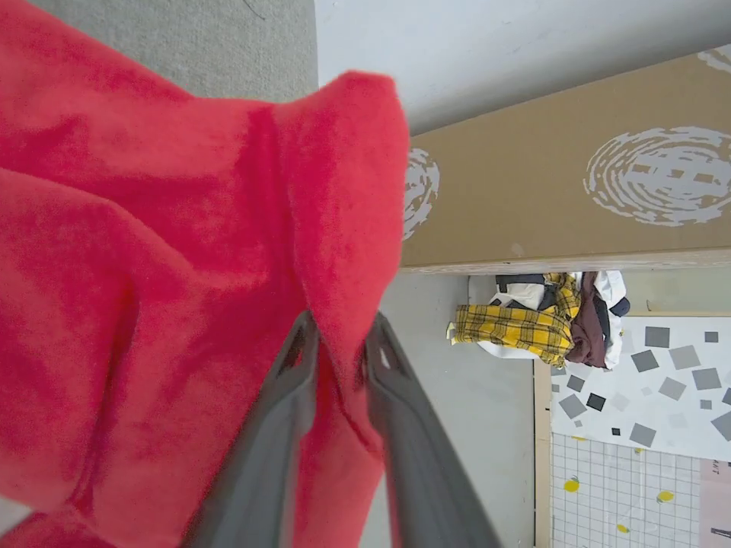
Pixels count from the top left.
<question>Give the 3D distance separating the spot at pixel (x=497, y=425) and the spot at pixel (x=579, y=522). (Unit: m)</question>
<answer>0.586 m</answer>
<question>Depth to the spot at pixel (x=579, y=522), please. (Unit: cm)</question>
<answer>146.6 cm</answer>
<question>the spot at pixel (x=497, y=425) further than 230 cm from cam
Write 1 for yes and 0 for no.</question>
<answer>0</answer>
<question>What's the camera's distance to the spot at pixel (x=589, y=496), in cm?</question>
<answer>145.4 cm</answer>
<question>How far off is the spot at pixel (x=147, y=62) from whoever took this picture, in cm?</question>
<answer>13.7 cm</answer>
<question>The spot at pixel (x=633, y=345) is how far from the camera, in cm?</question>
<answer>143.6 cm</answer>
